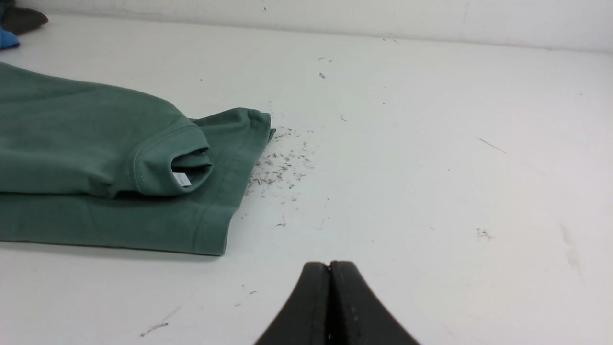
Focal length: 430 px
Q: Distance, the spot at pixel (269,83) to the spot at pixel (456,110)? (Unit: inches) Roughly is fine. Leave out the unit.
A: 10
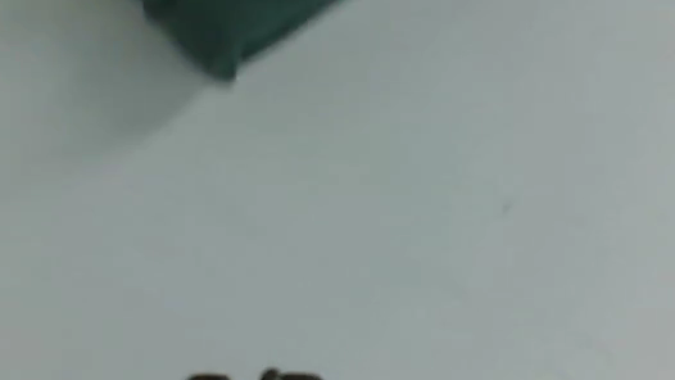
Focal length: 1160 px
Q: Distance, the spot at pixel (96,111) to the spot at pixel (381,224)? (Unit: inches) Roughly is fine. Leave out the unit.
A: 4
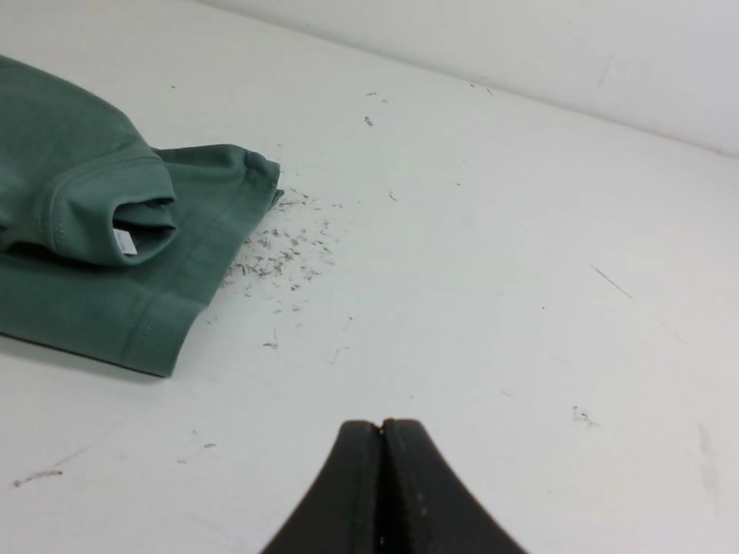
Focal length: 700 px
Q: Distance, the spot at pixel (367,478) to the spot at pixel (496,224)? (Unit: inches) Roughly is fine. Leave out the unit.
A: 18
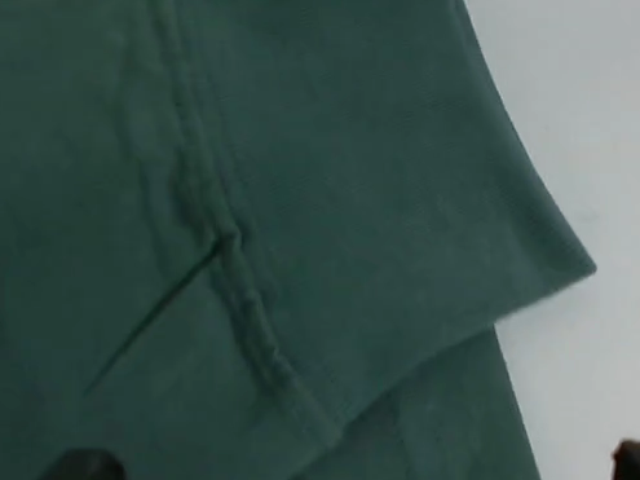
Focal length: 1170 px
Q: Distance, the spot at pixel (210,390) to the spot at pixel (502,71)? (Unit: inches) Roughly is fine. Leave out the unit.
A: 3
